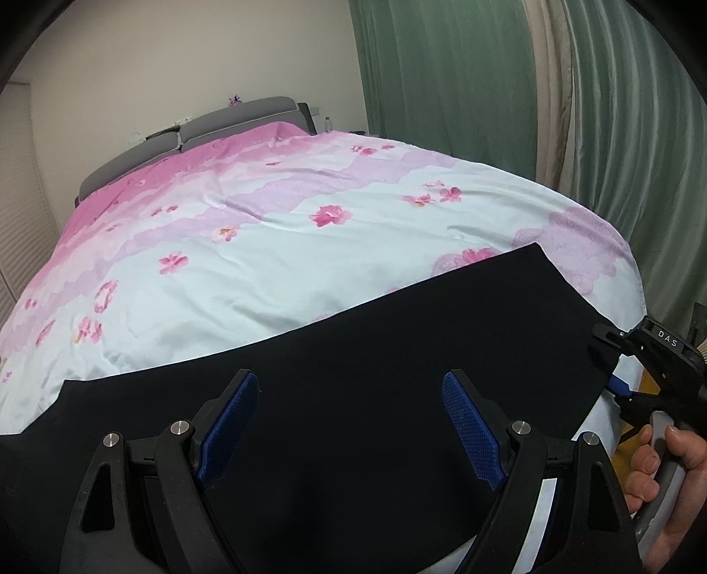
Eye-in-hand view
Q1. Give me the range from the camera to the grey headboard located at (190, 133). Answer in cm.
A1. It's roughly 137.7 cm from the lens.

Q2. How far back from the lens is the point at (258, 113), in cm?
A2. Roughly 150.1 cm.

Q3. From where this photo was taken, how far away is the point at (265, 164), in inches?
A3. Close to 27.0 in.

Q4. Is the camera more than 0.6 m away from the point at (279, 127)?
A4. yes

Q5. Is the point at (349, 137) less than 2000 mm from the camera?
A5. yes

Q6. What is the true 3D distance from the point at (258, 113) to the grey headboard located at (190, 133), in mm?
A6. My estimate is 501 mm.

